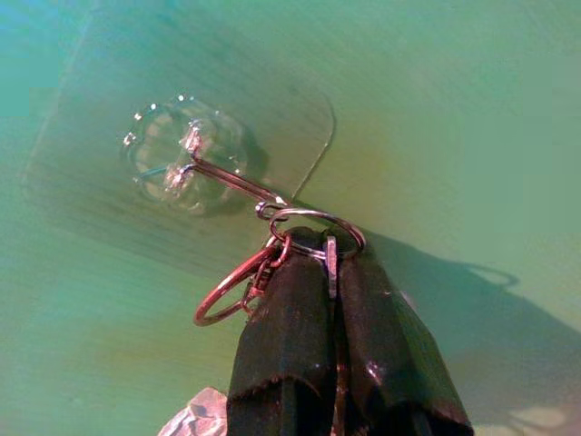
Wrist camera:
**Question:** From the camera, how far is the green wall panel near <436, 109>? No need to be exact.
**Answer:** 10 cm

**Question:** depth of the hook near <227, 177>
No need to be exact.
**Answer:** 9 cm

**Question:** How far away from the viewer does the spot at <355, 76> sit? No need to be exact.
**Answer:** 9 cm

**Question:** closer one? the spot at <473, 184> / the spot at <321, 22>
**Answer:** the spot at <321, 22>

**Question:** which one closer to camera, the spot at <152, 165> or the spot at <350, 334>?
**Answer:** the spot at <350, 334>

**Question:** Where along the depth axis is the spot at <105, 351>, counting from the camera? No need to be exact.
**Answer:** 11 cm

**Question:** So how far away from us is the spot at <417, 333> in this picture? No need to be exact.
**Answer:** 7 cm

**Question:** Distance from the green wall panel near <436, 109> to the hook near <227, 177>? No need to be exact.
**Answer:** 6 cm

